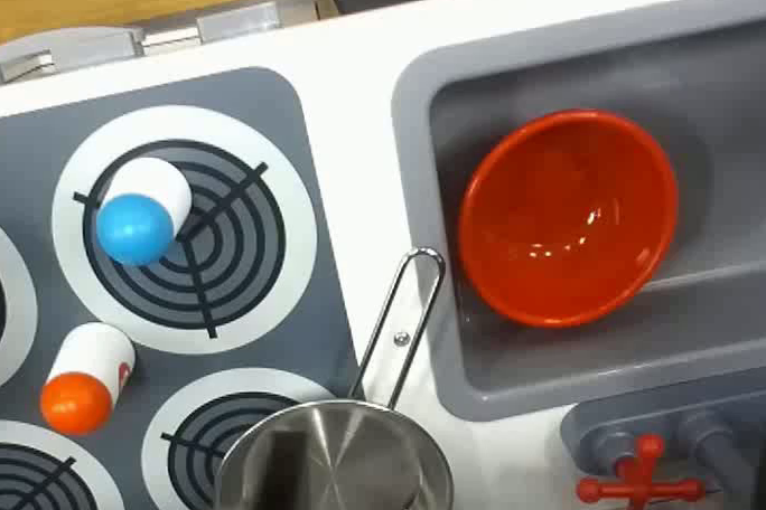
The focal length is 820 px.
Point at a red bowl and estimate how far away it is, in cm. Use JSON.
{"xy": [569, 200], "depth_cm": 43.8}
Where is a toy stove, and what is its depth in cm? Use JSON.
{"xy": [2, 491], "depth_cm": 43.4}
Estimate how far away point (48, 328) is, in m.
0.391
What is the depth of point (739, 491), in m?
0.367
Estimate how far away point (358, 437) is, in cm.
42.4
